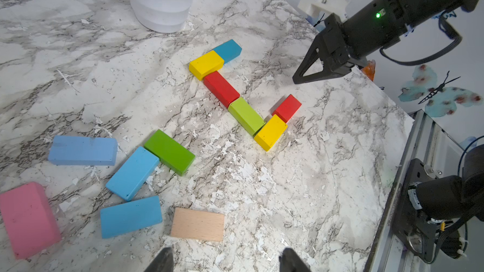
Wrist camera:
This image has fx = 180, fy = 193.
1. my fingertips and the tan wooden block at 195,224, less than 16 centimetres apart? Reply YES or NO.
YES.
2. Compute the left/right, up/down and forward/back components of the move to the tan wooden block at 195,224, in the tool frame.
Left by 3.5 centimetres, down by 7.7 centimetres, forward by 8.9 centimetres.
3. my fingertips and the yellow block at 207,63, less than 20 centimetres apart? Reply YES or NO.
NO.
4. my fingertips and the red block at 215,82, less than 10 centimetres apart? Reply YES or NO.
NO.
